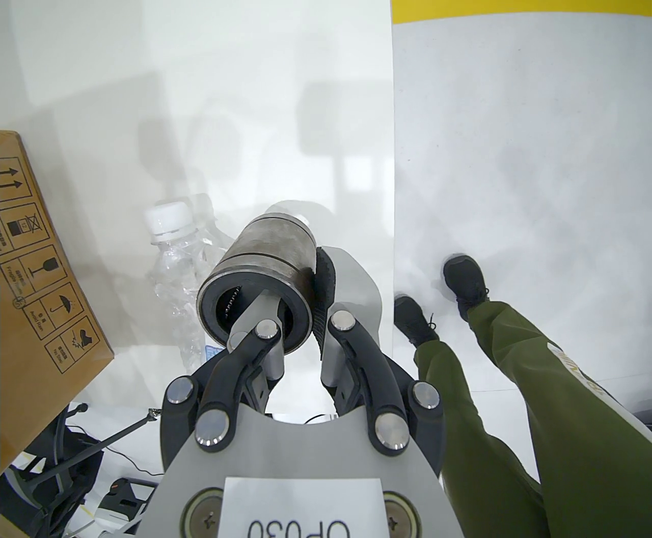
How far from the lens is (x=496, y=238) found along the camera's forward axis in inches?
28.84

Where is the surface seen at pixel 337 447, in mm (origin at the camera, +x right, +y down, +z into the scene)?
(8, 43, 58)

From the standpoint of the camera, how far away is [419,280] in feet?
2.68

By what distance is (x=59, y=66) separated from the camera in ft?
0.52

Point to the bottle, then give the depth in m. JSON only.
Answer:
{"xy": [173, 253], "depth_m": 0.178}

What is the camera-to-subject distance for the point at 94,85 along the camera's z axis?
0.533 ft

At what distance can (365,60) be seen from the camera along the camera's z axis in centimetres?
13.9

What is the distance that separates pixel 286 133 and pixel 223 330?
130 millimetres

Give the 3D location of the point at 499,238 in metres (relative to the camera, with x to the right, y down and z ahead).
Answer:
(0.615, -0.089, 0.731)

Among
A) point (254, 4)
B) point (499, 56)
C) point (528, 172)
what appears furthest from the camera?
point (528, 172)

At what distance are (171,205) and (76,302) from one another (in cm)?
15.8

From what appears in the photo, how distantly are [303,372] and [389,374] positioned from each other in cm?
18.4

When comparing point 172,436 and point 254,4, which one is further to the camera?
point 254,4

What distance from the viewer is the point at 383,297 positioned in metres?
0.20

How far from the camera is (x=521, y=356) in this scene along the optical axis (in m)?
0.48

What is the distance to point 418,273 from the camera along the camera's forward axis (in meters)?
0.81

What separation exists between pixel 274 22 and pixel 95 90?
134 millimetres

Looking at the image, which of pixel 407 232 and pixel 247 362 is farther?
pixel 407 232
